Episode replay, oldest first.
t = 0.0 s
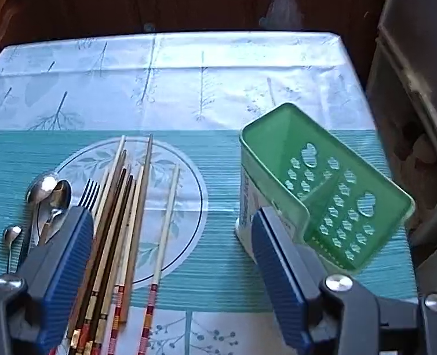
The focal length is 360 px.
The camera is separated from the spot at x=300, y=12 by 942 mm.
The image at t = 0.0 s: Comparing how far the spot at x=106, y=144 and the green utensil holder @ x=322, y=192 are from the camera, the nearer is the green utensil holder @ x=322, y=192.
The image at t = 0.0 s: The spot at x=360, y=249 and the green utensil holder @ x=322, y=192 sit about 63 mm from each other.
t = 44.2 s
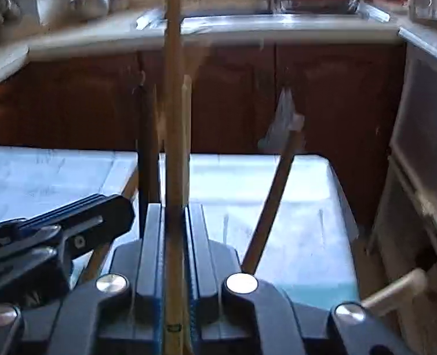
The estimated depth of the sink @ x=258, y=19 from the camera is 899 mm.
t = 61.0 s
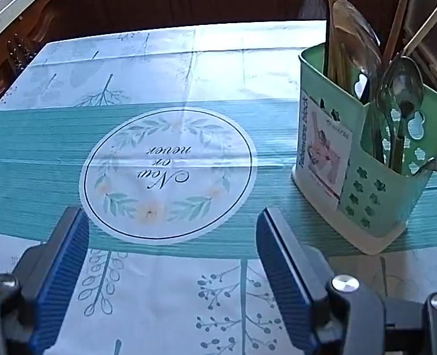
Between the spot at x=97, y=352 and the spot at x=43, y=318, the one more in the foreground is the spot at x=43, y=318.
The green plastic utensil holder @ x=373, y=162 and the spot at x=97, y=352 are 265 mm apart.
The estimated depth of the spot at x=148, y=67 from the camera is 541 mm.
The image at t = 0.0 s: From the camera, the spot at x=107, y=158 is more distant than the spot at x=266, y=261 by 313 mm.
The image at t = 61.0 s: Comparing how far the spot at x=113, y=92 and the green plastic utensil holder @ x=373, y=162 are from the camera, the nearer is the green plastic utensil holder @ x=373, y=162.
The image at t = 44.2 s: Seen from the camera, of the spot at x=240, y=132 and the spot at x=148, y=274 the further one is the spot at x=240, y=132.
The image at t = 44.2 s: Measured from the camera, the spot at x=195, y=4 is 1228 mm away.
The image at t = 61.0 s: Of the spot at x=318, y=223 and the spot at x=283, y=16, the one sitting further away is the spot at x=283, y=16.
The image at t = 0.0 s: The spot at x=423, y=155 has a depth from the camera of 920 mm.
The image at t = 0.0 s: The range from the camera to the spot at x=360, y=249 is 285 mm.
